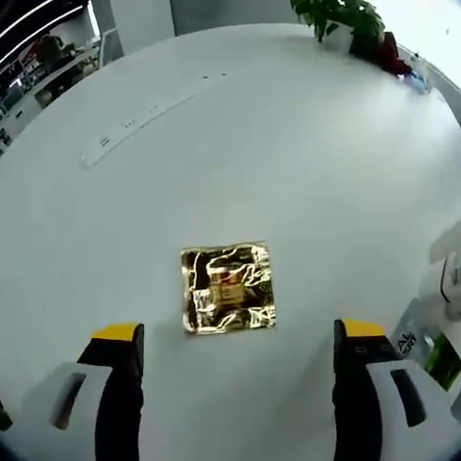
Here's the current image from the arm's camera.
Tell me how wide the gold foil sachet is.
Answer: 63 mm
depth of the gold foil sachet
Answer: 137 mm
